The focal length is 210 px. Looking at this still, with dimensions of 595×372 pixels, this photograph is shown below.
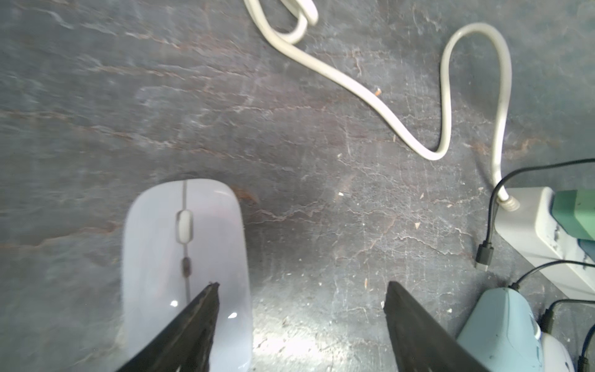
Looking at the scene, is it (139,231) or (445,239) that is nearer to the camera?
(139,231)

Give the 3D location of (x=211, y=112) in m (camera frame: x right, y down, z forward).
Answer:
(-0.057, -0.041, 0.134)

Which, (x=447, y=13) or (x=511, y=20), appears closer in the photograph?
(x=447, y=13)

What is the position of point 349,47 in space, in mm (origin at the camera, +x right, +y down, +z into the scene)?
(41, -102, 171)

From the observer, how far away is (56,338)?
0.328ft

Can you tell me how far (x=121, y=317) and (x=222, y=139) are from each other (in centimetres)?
10.5

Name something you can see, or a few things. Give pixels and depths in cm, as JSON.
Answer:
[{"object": "pale wireless mouse", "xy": [184, 244], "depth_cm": 10.9}, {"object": "power strip", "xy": [530, 226], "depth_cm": 18.2}, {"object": "tabletop", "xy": [321, 193], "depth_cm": 15.2}]

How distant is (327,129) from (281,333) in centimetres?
13.5

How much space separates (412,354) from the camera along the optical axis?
77 millimetres

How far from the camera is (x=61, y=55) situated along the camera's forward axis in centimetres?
11.3

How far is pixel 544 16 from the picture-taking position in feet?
0.906

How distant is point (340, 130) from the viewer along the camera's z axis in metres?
0.161

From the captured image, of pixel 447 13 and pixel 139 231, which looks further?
pixel 447 13

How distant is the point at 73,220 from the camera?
0.106 m

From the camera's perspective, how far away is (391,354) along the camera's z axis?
0.157 meters

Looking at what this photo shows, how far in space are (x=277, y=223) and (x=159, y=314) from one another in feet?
0.245

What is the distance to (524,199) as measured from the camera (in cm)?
19.5

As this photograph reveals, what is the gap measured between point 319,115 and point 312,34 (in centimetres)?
6.1
